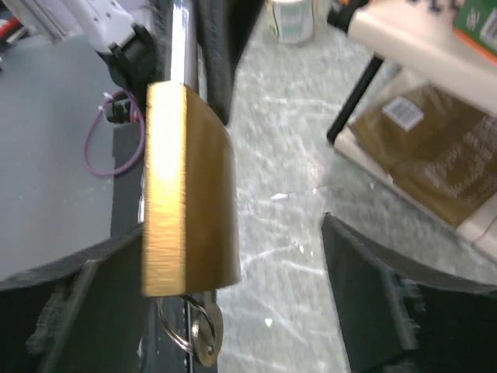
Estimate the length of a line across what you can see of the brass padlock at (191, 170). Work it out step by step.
True span ≈ 5.1 cm
Opposite edges: (191, 89), (191, 292)
Span in pixels = 292 - 89 = 203 px
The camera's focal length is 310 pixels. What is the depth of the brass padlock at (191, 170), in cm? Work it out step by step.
Depth = focal length · true span / span in pixels = 310 · 5.1 / 203 = 7.8 cm
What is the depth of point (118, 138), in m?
0.562
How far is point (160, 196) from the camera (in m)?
0.070
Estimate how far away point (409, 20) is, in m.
0.276
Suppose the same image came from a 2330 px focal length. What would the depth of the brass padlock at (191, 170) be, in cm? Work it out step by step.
Depth = focal length · true span / span in pixels = 2330 · 5.1 / 203 = 58.5 cm
